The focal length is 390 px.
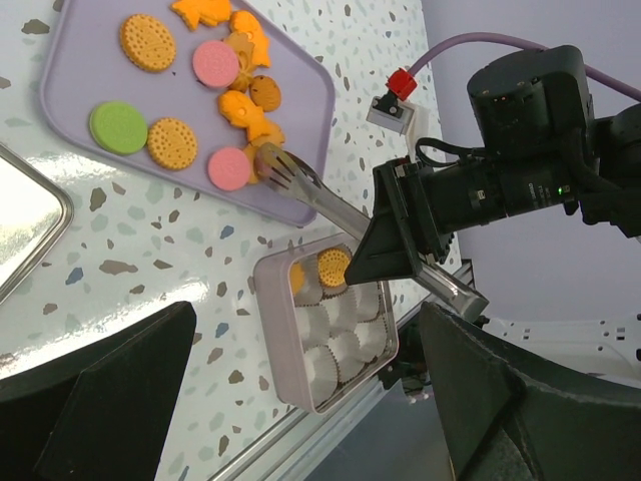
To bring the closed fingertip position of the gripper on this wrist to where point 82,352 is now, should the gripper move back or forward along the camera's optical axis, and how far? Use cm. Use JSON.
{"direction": "back", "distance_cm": 5.4}

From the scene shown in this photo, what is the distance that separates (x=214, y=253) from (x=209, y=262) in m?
0.011

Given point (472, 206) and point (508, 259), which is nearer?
point (472, 206)

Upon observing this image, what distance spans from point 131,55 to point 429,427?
728mm

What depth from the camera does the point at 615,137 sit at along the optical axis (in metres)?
0.266

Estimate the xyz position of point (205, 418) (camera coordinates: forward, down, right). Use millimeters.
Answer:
(392, 177, -123)

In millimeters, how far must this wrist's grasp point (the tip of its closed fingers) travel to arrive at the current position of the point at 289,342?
289

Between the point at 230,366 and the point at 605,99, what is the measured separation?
2.327 feet

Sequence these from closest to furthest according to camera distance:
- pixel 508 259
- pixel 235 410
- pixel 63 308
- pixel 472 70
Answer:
pixel 63 308 → pixel 235 410 → pixel 472 70 → pixel 508 259

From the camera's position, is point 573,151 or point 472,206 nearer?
point 573,151

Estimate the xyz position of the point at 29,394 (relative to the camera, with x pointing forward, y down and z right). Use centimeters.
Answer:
(6.7, 2.6, -5.2)

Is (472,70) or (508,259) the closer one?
(472,70)

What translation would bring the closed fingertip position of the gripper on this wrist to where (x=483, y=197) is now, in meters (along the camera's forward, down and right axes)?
(0.165, -0.061, 0.134)

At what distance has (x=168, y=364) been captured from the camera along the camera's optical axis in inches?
4.85

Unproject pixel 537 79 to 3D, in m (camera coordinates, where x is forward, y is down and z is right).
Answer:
(0.243, -0.103, 0.133)

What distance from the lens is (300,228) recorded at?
49.9 cm

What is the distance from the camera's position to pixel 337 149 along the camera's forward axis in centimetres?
55.5

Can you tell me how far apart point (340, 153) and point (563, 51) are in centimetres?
34.2

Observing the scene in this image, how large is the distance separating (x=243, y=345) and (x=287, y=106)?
28.9 cm

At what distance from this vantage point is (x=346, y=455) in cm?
54.5

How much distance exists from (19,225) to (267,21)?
0.334 metres

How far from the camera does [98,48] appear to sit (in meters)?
0.325

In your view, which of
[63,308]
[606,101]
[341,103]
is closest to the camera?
[63,308]

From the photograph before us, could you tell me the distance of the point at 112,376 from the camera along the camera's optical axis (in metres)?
0.090

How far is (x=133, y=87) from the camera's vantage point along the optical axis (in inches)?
13.56

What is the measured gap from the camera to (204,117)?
1.300ft

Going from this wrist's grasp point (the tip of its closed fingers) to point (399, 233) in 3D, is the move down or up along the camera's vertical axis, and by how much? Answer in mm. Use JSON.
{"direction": "up", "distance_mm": 33}
